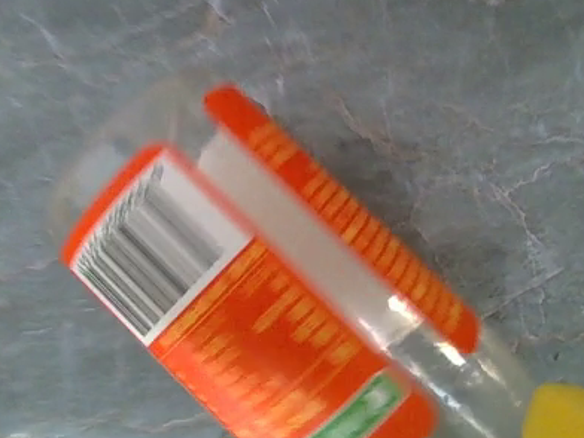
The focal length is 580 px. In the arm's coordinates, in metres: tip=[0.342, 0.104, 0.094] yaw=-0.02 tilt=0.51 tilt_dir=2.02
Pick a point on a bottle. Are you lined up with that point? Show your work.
Bottle: at (309, 331)
Going straight down, the gripper lands at: (261, 370)
Error right in the image ≈ 0.009 m
Error up in the image ≈ 0.008 m
Image right, in the arm's axes = (cos(yaw), sin(yaw)) = (cos(-0.02), sin(-0.02)) = (1.000, -0.020)
Image up, in the arm's axes = (-sin(yaw), cos(yaw)) = (0.020, 1.000)
Move = error right × image right + error up × image up = 0.009 × (1.000, -0.020) + 0.008 × (0.020, 1.000) = (0.009, 0.008) m
New position = tip + move = (0.342, 0.104) + (0.009, 0.008) = (0.351, 0.112) m
Distance to move = √(0.009² + 0.008²) = 0.012 m
Lined up (within 0.02 m)? 0.012 < 0.02, so yes
